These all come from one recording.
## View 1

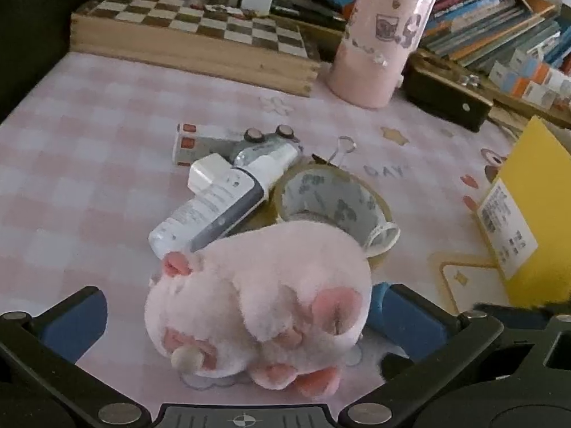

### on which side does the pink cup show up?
right

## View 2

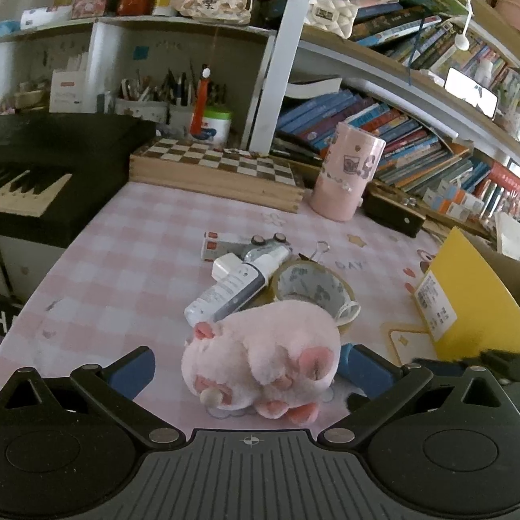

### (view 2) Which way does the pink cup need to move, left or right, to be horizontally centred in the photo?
left

